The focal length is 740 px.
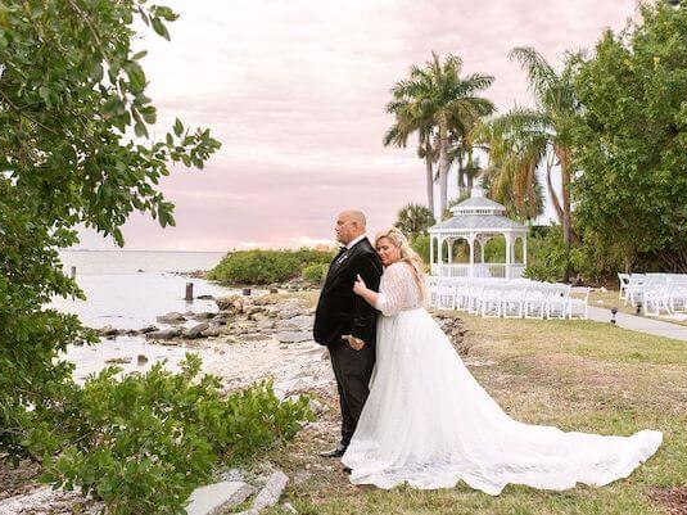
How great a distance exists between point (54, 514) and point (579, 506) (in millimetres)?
3830

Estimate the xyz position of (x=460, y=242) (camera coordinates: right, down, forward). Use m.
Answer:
(7.73, -1.02, 49.23)

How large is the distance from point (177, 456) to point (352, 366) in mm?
1960

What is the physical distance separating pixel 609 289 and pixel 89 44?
35.3 meters

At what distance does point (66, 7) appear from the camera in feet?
9.42

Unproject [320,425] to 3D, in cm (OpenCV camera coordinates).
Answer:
(-25, 184, 813)

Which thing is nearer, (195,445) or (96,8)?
(96,8)

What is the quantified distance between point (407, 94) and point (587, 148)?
82.3 feet

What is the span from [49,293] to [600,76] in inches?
1199

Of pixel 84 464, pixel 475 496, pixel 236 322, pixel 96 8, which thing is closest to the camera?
pixel 96 8

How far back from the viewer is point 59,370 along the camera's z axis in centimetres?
691

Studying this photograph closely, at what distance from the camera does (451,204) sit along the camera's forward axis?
57603 mm

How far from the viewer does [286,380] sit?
1345 cm

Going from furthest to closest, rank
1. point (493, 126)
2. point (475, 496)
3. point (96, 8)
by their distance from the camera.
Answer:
point (493, 126) > point (475, 496) > point (96, 8)

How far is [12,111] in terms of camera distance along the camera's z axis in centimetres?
367

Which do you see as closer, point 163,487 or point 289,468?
point 163,487

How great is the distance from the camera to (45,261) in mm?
7015

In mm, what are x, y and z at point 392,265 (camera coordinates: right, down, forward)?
(413, 65, 6296)

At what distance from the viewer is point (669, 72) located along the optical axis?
29.7 metres

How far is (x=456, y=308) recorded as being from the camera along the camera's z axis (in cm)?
2355

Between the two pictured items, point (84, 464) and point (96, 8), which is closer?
point (96, 8)

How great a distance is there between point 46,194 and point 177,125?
158cm

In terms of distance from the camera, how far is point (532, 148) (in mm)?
36133
